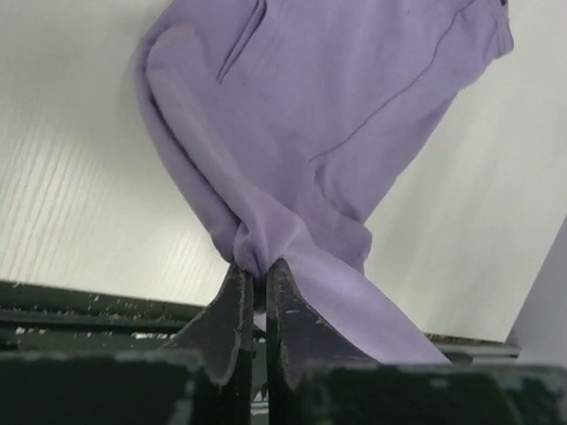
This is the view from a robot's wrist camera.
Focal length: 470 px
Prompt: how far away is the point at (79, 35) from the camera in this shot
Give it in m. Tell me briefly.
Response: Maybe 0.227m.

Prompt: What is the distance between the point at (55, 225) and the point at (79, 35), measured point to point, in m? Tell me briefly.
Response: Approximately 0.101m.

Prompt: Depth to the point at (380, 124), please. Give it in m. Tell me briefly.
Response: 0.375m.

